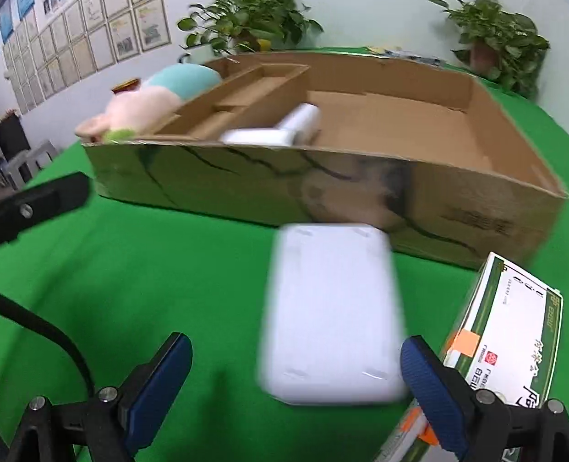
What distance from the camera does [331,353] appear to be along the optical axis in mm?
110

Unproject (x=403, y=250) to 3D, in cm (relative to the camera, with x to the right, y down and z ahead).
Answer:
(7.9, 1.2, 17.4)

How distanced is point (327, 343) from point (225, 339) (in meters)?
0.06

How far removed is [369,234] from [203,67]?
0.27 meters

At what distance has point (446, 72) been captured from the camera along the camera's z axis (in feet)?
1.07

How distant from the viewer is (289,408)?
0.372ft

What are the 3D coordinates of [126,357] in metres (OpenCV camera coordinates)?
(-0.096, 0.074, 0.136)

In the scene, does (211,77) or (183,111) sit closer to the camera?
(183,111)

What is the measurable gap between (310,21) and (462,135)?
99.0 cm

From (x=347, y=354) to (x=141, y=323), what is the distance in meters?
0.13

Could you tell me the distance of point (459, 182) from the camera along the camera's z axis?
0.13 meters

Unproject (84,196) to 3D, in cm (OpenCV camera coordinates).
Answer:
(-9.1, -1.8, 10.4)

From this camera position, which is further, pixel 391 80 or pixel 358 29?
pixel 358 29

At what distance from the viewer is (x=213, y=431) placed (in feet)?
0.35

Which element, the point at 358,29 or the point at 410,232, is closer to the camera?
the point at 410,232

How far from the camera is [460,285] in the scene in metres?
0.15

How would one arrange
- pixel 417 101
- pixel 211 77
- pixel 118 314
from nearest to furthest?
pixel 118 314 < pixel 211 77 < pixel 417 101

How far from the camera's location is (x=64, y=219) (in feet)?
0.83

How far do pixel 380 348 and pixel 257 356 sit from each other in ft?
0.21

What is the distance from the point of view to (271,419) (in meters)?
0.11

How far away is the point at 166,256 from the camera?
192mm

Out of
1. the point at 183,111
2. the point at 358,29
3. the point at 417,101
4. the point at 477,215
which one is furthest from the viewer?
the point at 358,29
